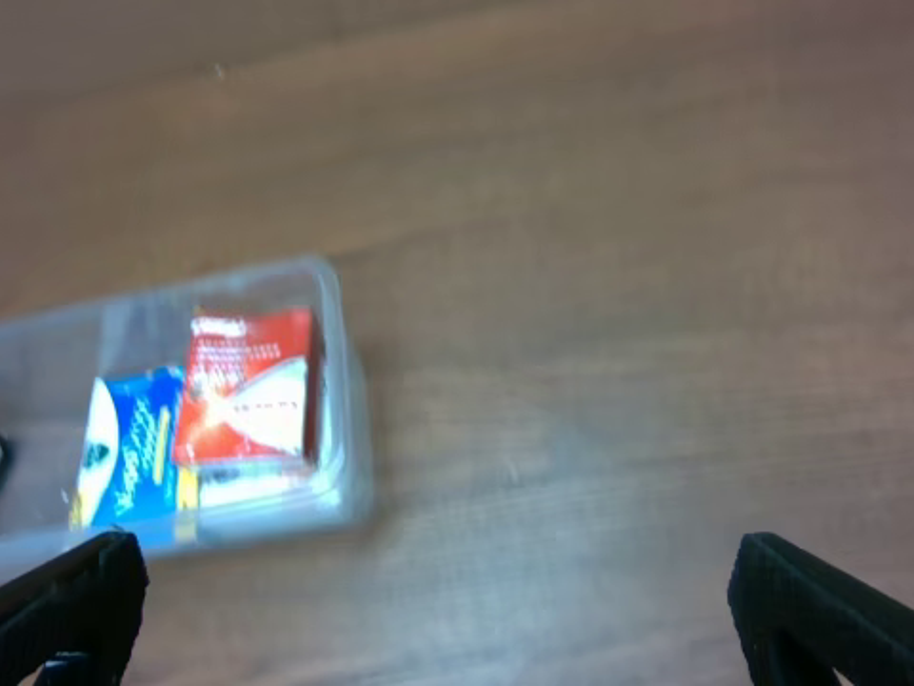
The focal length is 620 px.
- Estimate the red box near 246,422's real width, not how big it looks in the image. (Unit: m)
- Roughly 0.071 m.
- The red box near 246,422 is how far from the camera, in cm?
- Roughly 32.3 cm.
